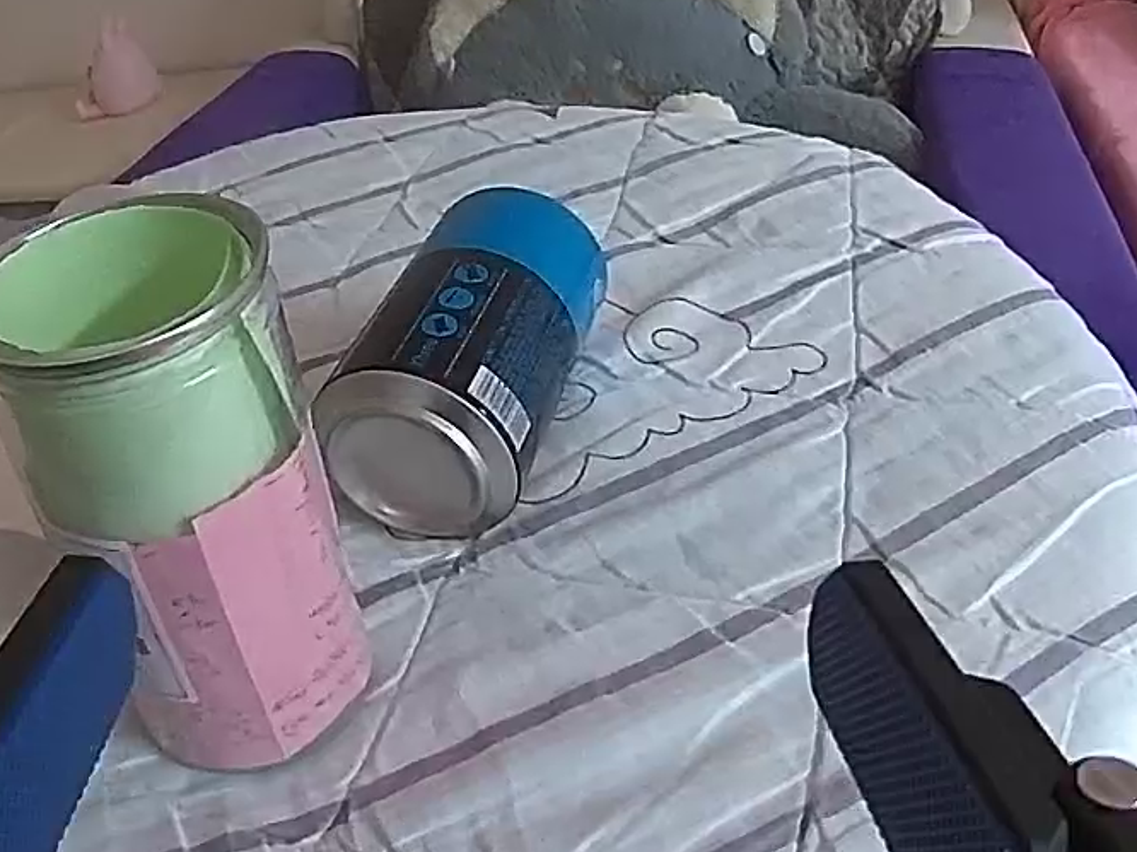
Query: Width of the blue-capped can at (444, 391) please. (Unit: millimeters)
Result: 60 mm wide.
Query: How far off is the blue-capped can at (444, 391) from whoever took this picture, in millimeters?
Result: I'd estimate 283 mm.
